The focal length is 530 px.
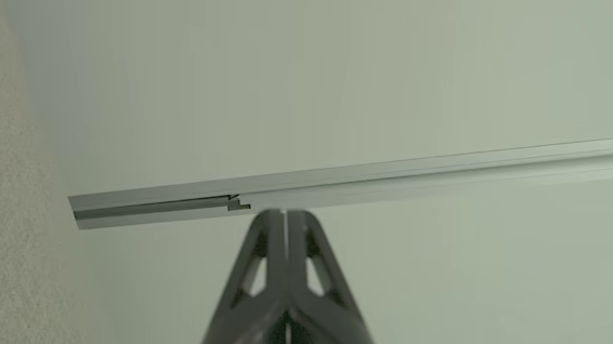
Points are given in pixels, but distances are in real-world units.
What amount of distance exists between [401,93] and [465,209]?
9.54 inches

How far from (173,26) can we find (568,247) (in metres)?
0.743

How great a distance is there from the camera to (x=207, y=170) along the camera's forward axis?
2.481 feet

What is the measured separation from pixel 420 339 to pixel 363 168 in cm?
40.2

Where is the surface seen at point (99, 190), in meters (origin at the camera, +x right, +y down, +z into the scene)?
(-0.294, 0.027, 0.749)

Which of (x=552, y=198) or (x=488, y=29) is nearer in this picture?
(x=488, y=29)

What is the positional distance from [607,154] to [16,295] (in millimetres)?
818

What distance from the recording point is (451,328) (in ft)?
3.240

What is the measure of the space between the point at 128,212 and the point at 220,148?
0.178 metres

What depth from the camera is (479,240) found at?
0.891m

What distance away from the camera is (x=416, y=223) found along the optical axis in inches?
33.68

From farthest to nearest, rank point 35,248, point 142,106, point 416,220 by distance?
1. point 416,220
2. point 142,106
3. point 35,248

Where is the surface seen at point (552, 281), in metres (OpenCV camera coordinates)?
(0.447, 0.200, 0.965)

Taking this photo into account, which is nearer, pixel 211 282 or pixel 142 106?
pixel 142 106

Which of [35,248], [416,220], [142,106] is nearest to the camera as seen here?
[35,248]

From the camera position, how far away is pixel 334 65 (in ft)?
2.290

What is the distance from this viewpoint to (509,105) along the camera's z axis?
75.7cm

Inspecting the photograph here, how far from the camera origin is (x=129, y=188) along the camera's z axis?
0.755m

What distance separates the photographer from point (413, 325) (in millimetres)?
969

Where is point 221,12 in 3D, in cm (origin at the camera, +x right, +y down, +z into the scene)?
(-10.3, -19.3, 64.7)

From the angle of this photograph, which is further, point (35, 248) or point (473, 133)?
point (473, 133)

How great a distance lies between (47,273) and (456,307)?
2.521 ft

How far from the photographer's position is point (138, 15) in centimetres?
63.6
